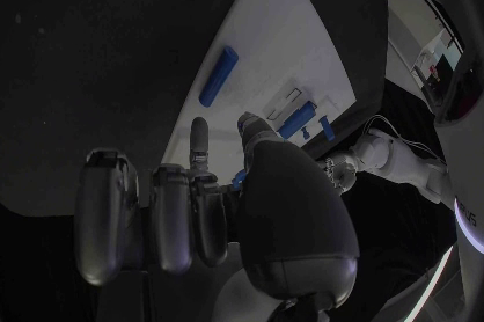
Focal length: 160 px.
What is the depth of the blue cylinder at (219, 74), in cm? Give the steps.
True size ~ 5.2 cm
Edges: (204, 105), (232, 50)
Size in the image = sqrt((232 - 204)**2 + (105 - 50)**2) = 62 px
Distance = focal length * true size / size in the image = 160 * 5.2 / 62 = 13.4 cm
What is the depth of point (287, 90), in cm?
20.4
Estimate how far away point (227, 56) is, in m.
0.122
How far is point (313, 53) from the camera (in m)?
0.164
